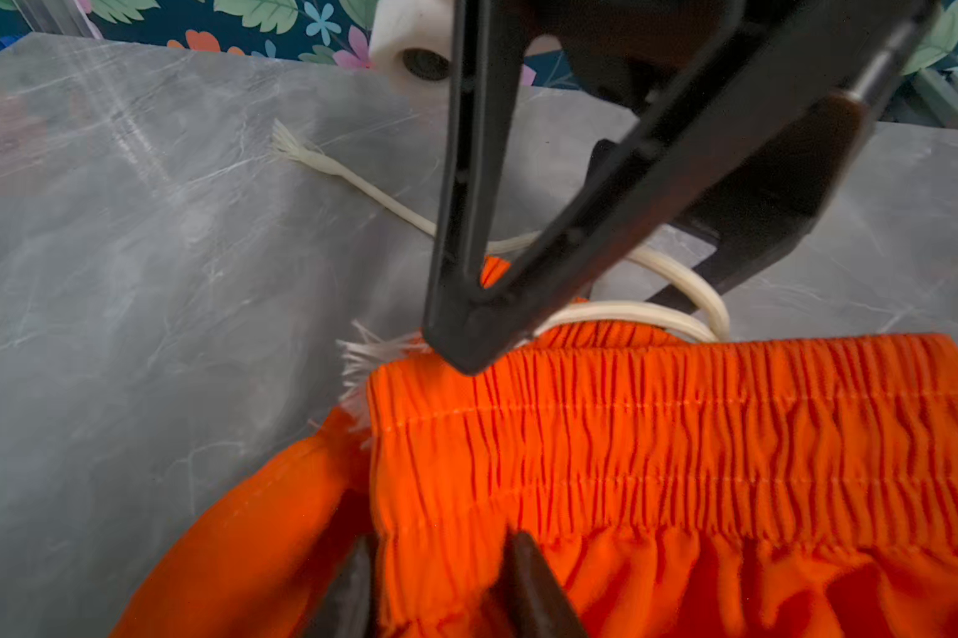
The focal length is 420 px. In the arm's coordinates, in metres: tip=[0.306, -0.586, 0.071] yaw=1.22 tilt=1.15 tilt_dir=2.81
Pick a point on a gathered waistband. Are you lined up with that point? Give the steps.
Gathered waistband: at (681, 431)
Going straight down, the gripper lands at: (440, 559)
Error right in the picture ~ 0.064 m
Error up in the picture ~ 0.028 m
Picture right, in the arm's axes = (cos(yaw), sin(yaw)) = (cos(1.22), sin(1.22)) = (0.344, 0.939)
Picture up, in the arm's axes = (-sin(yaw), cos(yaw)) = (-0.939, 0.344)
Move = error right * picture right + error up * picture up = 0.064 * (0.344, 0.939) + 0.028 * (-0.939, 0.344) = (-0.004, 0.070) m
Goal = tip + move = (0.306, -0.586) + (-0.004, 0.070) = (0.302, -0.516) m
Distance to move = sqrt((-0.004)**2 + 0.070**2) = 0.070 m
Lined up (within 0.02 m)? 0.070 >= 0.02, so no
